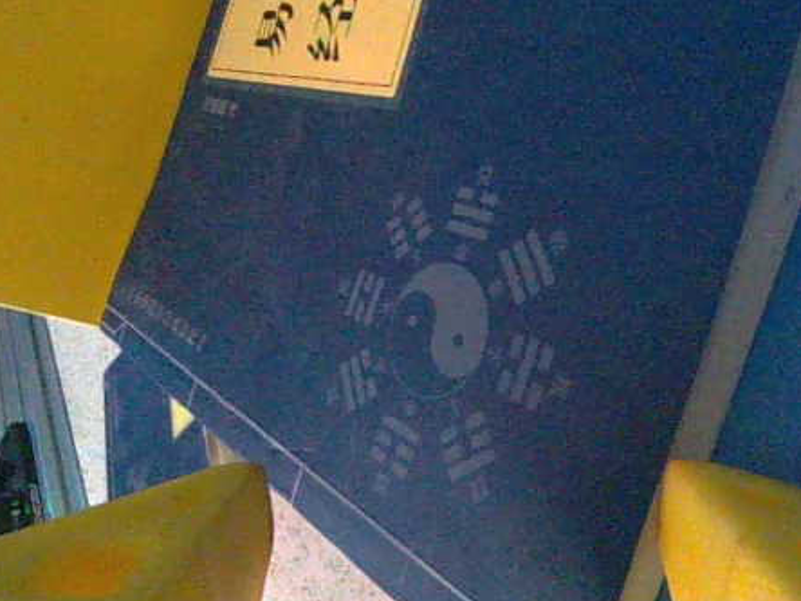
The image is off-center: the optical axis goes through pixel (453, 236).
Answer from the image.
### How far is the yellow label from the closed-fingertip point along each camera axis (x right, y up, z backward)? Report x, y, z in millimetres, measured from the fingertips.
(-30, 83, -74)

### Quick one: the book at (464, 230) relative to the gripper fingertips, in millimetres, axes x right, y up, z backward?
(0, 36, -28)

